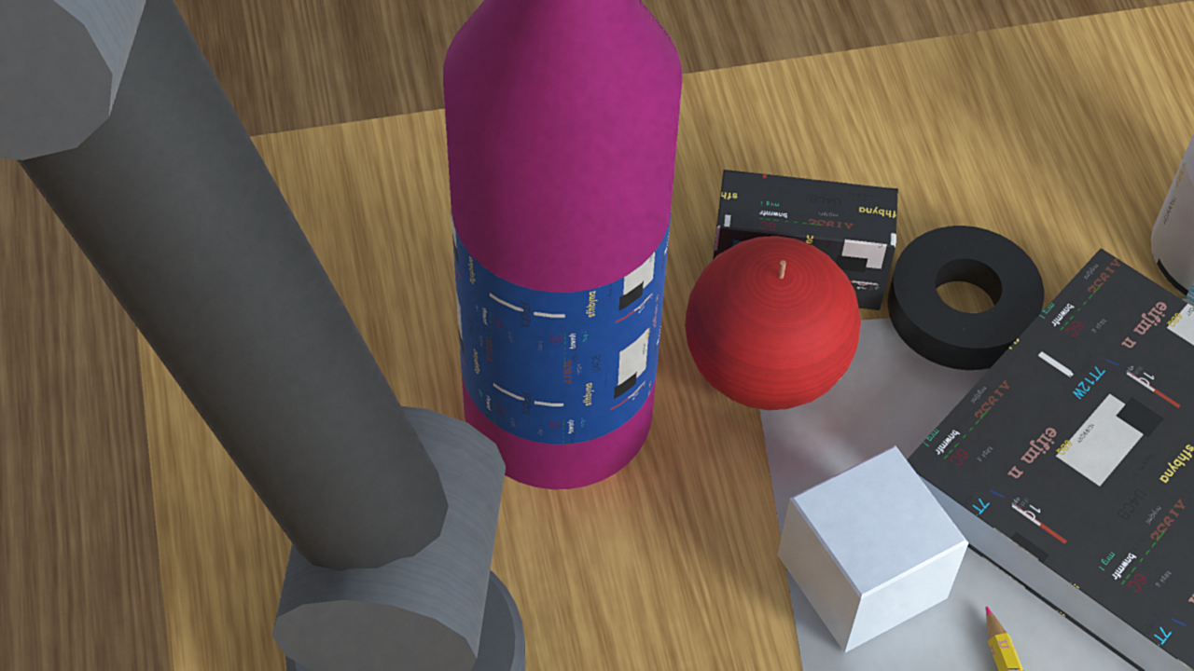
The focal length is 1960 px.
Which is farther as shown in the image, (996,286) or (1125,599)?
(996,286)

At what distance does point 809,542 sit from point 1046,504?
0.111 m

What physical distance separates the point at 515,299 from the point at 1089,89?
0.408 metres

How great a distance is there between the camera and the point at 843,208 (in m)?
0.914

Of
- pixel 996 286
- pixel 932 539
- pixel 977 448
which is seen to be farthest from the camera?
pixel 996 286

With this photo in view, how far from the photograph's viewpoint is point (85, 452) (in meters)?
1.806

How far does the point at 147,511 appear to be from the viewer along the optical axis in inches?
69.80

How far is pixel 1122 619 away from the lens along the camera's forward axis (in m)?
0.824

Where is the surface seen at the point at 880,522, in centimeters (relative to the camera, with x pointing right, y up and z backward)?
(11.8, -7.8, -81.8)

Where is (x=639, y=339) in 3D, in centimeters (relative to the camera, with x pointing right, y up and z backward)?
(1.8, -0.2, -81.2)

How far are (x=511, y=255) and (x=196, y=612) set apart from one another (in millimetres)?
231

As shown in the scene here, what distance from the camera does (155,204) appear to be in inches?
20.82

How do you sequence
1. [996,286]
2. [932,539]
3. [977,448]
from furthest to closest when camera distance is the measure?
[996,286]
[977,448]
[932,539]

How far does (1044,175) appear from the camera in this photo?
3.265ft

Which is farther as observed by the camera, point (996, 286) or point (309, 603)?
point (996, 286)

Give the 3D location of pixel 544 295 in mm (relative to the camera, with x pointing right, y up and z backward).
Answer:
(-20, 15, -760)

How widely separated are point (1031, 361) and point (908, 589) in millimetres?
140

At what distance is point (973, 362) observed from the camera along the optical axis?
3.019 ft

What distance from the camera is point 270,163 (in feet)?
3.241

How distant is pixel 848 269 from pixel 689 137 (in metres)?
0.130

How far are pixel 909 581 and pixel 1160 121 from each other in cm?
33.7

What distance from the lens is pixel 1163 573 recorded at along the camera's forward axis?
2.745ft
